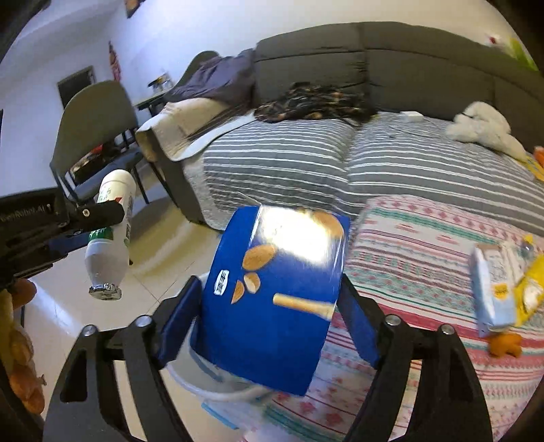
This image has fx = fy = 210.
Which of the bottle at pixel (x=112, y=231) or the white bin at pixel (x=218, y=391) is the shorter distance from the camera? bottle
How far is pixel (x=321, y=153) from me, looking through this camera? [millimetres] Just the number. 413
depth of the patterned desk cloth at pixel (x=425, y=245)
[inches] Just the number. 9.1
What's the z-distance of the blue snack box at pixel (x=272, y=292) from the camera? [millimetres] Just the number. 95
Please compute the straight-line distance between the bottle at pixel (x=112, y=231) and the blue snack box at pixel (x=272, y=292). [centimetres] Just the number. 12.1
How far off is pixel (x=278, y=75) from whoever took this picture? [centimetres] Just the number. 77.4
